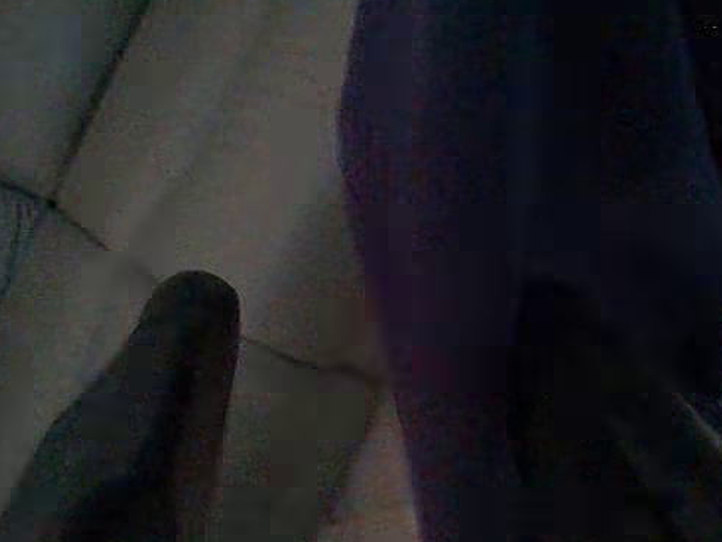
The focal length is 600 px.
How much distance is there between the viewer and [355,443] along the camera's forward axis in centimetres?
78.7

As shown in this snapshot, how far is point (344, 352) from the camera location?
635mm

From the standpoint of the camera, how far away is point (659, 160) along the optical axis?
0.098m

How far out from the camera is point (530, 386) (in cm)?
7.8

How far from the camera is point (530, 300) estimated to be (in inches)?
3.16

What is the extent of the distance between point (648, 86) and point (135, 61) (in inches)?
31.78

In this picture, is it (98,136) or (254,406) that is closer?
(254,406)

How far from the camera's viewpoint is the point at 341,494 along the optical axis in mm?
848

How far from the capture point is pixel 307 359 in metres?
0.572

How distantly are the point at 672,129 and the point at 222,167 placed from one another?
1.640ft

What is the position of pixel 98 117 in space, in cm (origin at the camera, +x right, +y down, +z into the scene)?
(-35.7, -20.9, 79.0)

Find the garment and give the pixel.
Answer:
(539,216)

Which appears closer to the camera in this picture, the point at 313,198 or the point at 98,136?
the point at 313,198

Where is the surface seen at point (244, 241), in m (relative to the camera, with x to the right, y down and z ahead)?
(-0.102, -0.026, 0.520)

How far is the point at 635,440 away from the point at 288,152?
48.7 centimetres

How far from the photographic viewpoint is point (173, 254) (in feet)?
1.815
